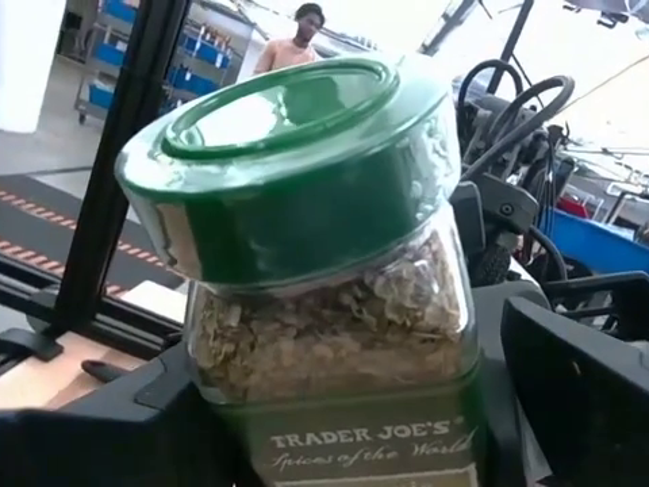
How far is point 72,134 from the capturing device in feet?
13.824

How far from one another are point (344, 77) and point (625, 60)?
4.157 meters

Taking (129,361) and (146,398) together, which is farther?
(129,361)

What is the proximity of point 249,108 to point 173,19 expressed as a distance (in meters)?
0.469

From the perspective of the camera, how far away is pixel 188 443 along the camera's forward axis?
0.067 m

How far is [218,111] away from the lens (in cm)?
8.0

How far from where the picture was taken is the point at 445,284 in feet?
0.219

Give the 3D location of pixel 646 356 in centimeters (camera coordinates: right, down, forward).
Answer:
(5.5, 1.9, 7.1)

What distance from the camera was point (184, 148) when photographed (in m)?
0.066

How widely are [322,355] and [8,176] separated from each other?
3.712 metres

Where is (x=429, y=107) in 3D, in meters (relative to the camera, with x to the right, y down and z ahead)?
(0.015, -0.019, 0.060)

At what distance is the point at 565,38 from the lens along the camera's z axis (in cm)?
330.9

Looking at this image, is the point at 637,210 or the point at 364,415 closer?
the point at 364,415

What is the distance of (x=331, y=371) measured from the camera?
0.221ft

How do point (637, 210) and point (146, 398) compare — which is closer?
point (146, 398)

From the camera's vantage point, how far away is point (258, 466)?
2.98 inches

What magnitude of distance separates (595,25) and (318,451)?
412.9cm
